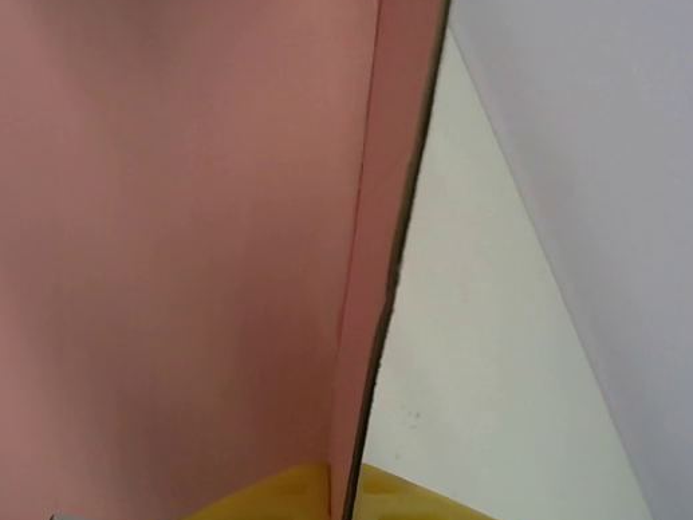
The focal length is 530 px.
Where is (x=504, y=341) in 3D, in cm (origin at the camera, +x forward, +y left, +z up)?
(40.1, -12.0, -6.2)

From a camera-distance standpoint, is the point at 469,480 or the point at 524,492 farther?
the point at 524,492

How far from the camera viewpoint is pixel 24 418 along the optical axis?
14.5 centimetres

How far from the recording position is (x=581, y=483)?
0.446 m

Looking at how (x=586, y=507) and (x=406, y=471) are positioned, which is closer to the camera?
(x=406, y=471)

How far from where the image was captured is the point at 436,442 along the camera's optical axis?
0.309 meters

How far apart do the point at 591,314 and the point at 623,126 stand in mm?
174

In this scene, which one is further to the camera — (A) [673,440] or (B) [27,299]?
(A) [673,440]

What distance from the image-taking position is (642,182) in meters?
0.445

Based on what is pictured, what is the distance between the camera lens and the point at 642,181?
445 mm

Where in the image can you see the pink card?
(367, 296)

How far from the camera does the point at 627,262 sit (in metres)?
0.472

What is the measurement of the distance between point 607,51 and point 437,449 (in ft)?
1.105

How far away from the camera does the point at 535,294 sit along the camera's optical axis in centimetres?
46.2

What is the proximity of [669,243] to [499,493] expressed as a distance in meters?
0.261

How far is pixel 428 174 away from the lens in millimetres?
373

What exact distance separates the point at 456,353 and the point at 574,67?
0.265 m

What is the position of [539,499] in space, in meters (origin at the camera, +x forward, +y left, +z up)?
(0.387, -0.144, -0.178)
